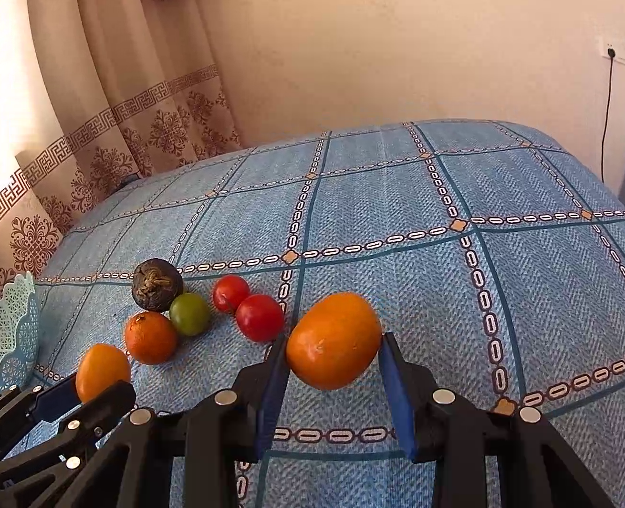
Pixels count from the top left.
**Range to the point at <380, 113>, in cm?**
91.1

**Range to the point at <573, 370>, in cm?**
9.5

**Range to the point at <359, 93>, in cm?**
88.0

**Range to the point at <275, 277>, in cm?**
21.2

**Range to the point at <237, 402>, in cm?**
7.4

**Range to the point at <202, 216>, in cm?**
30.6

